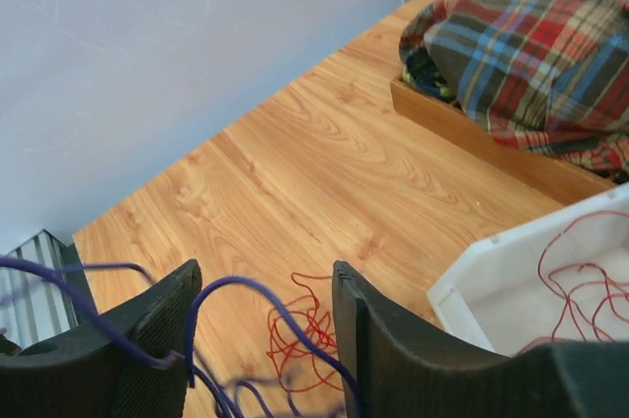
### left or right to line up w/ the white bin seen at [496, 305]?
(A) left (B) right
B

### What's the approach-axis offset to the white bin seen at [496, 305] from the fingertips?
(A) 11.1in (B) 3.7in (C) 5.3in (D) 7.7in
B

